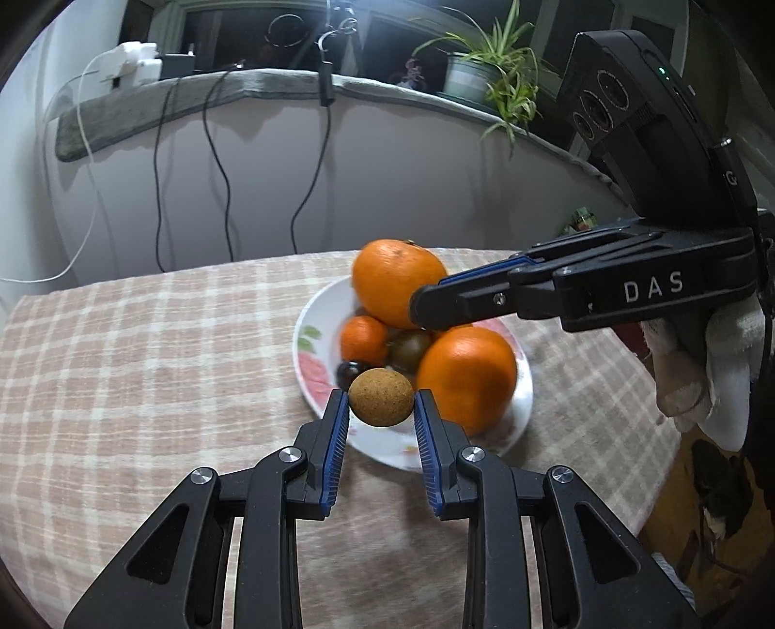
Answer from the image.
Between the potted plant at (477, 73) and the checked pink-and-cream cloth at (146, 349), the one more in the foreground is the checked pink-and-cream cloth.
Of the two, the small tan round fruit at (381, 397) and the flowered white plate at (310, 339), the farther is the flowered white plate.
Comparing the padded grey ledge at (194, 97) with the greenish-brown fruit at (410, 349), the nearer to the camera is the greenish-brown fruit.
Measured point to point, the padded grey ledge at (194, 97) and the greenish-brown fruit at (410, 349) are 40 centimeters apart.
